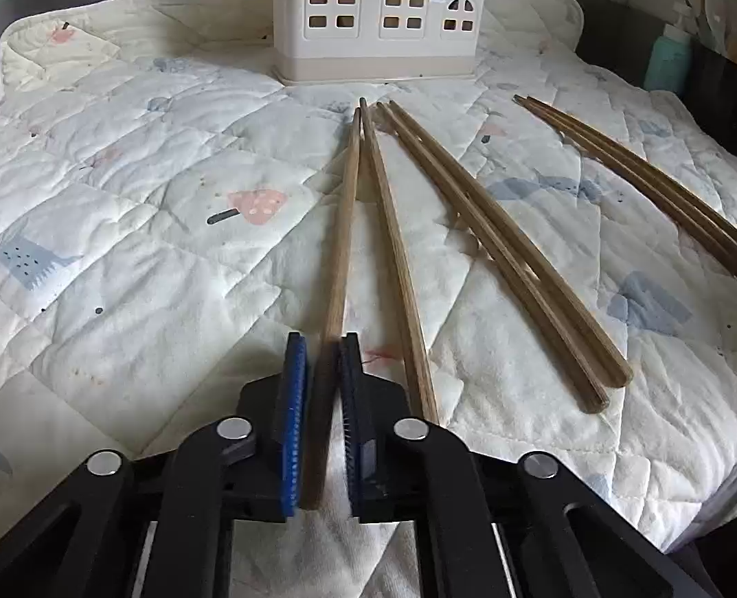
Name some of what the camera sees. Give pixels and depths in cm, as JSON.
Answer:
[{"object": "quilt", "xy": [101, 290], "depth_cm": 14.0}, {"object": "holder", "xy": [376, 1], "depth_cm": 27.2}]

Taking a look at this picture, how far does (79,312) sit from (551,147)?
294 mm

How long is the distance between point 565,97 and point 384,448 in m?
0.41

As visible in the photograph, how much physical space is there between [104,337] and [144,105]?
0.22m

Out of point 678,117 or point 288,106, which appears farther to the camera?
point 678,117

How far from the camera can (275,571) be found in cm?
8.8

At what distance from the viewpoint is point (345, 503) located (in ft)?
0.34

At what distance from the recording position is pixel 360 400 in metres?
0.09

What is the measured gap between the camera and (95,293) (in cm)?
13.8

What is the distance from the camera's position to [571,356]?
0.14 metres

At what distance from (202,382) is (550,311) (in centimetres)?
12.6

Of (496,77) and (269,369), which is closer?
(269,369)

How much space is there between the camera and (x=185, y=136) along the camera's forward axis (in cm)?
22.6

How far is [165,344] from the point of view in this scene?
0.13 m

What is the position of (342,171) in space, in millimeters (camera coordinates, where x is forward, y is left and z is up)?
(211, 13, 65)

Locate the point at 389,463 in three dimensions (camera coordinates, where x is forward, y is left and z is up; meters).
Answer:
(0.075, -0.004, -0.031)

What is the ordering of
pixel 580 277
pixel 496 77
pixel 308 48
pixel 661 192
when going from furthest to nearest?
1. pixel 496 77
2. pixel 308 48
3. pixel 661 192
4. pixel 580 277

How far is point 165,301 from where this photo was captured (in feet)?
0.46
